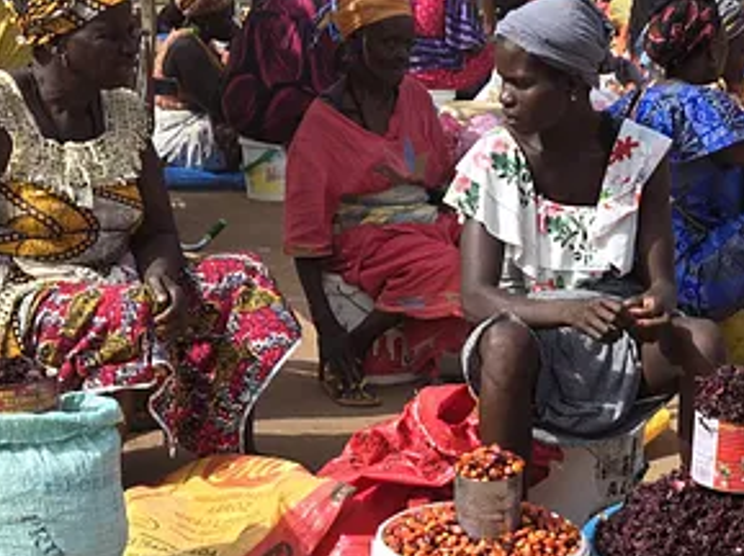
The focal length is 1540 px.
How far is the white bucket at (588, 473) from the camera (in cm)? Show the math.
Edge pixels: (530, 499), (647, 423)
Actual size ≈ 36.3 cm
Size in pixels = √((647 − 530)² + (499 − 423)²) = 140 px
Distance from the camera = focal length × actual size ÷ size in pixels = 1540 × 36.3 ÷ 140 = 399.3 cm
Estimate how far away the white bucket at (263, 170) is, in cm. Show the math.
Edge pixels: (264, 142), (264, 202)
Actual size ≈ 31.7 cm
Size in pixels = 202 − 142 = 60 px
Distance from the camera = focal length × actual size ÷ size in pixels = 1540 × 31.7 ÷ 60 = 813.6 cm
